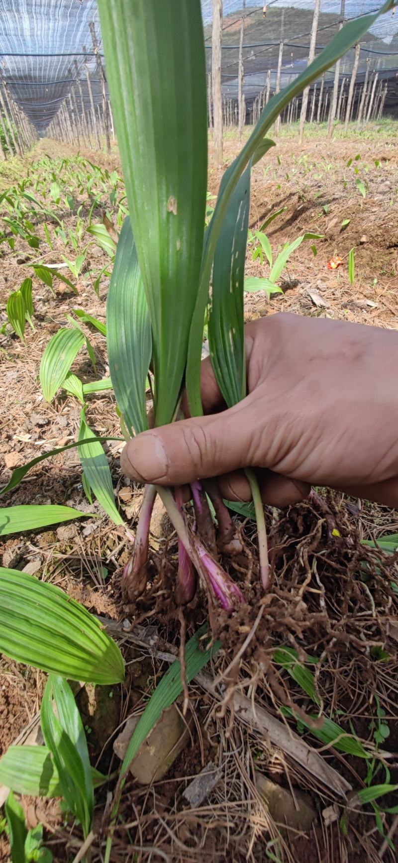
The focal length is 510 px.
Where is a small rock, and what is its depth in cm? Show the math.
Pixel: (154, 746)
Edges: (130, 772), (181, 717)
Apparent size = √((181 - 130)² + (772 - 717)²) = 75 px
Physical size ≈ 4.5 cm
Distance = focal length × physical size / apparent size = 510 × 4.5 / 75 = 30.6 cm
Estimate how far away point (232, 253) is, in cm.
32.3
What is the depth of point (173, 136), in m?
0.246
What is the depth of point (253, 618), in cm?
29.7
